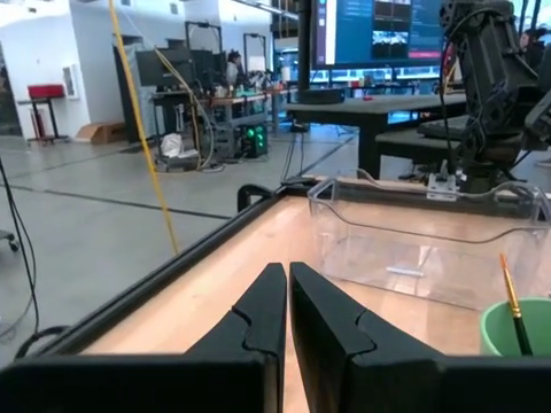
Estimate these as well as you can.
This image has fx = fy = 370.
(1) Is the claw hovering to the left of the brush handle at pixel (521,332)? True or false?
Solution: True
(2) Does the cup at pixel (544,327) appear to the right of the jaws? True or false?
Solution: True
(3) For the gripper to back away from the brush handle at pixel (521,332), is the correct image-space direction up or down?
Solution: Up
